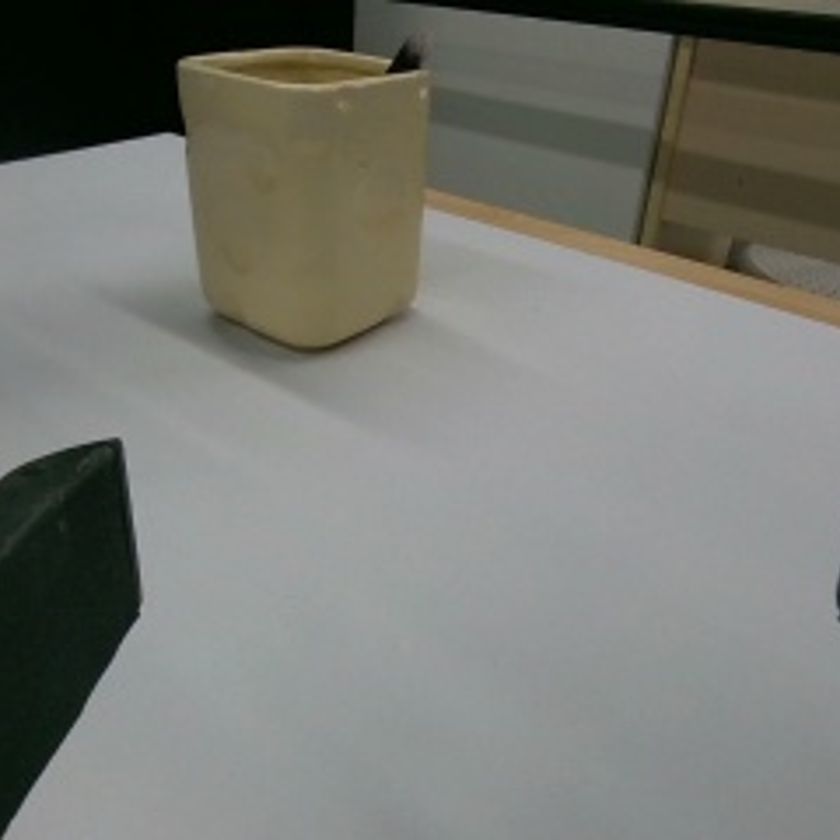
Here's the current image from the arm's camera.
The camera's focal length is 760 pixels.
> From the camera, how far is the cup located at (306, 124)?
27.2 cm
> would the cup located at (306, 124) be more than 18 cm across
No
